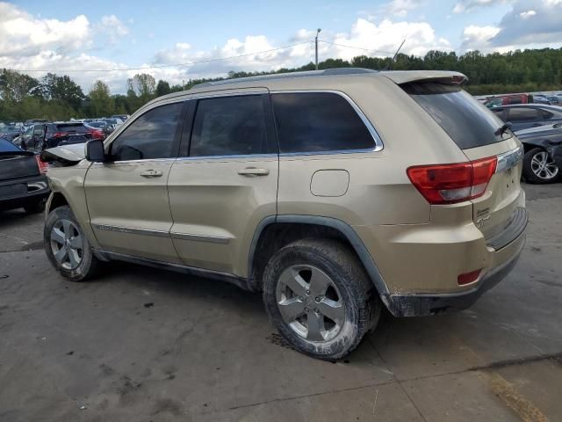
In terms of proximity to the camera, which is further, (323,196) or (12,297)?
(12,297)

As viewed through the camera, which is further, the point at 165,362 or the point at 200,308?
the point at 200,308

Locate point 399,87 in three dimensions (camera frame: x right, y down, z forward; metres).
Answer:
(0.70, -0.73, 2.86)

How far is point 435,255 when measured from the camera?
2.58 metres

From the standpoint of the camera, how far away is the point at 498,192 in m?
2.84

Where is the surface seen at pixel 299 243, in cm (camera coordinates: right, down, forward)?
(11, 20, 304)

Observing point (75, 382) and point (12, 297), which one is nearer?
point (75, 382)

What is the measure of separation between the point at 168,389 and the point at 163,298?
1495 millimetres

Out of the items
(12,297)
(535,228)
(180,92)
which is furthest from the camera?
(535,228)

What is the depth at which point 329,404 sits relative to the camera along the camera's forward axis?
106 inches

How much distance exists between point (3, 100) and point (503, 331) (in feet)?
264

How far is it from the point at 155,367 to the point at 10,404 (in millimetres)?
850

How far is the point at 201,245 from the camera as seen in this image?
3.54 m

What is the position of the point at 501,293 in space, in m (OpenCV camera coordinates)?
(1.87, 0.70, 4.09)

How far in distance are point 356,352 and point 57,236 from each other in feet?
10.8

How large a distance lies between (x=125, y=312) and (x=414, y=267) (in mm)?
2566

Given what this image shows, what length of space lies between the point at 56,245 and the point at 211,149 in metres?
2.46

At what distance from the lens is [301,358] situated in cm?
319

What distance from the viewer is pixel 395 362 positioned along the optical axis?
10.1 feet

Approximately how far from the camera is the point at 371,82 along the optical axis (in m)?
2.89

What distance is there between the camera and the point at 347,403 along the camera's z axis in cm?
269

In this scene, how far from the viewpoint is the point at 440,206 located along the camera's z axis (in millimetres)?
2547

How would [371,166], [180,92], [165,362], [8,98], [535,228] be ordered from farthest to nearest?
[8,98] > [535,228] > [180,92] > [165,362] > [371,166]
